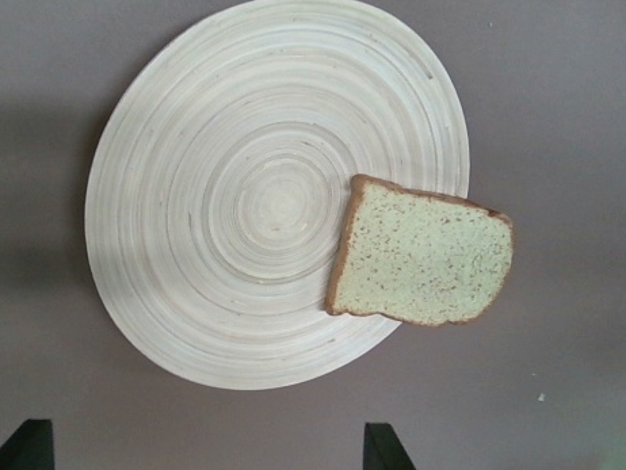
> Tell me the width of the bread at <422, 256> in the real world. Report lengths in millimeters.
141 millimeters
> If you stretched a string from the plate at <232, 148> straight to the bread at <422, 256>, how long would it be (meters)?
0.174 meters
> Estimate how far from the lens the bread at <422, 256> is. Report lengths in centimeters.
41.5 centimeters
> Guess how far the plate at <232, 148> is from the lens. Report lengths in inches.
14.6 inches
